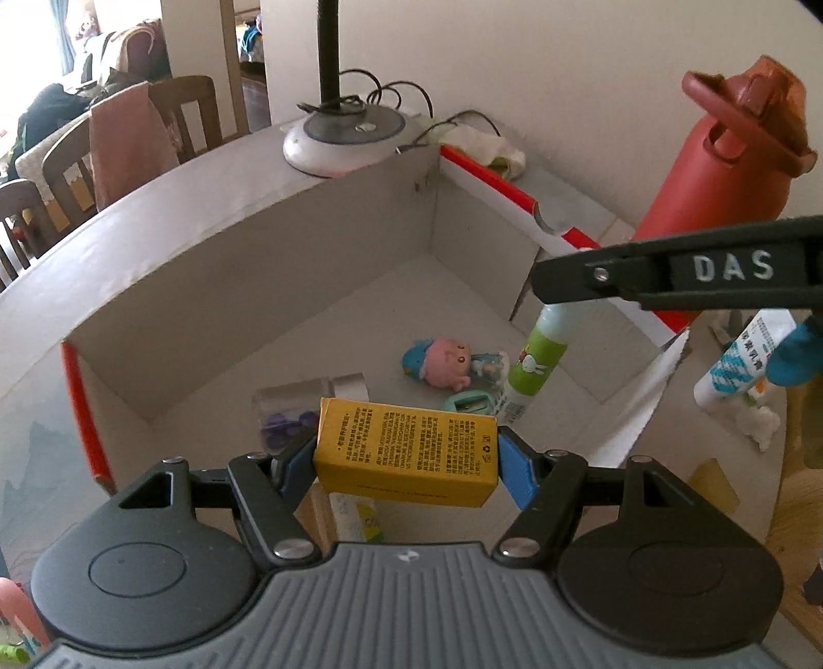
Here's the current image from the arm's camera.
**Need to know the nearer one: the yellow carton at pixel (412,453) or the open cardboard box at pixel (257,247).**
the yellow carton

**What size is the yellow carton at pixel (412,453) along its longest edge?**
~63 millimetres

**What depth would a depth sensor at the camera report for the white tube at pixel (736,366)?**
~222 millimetres

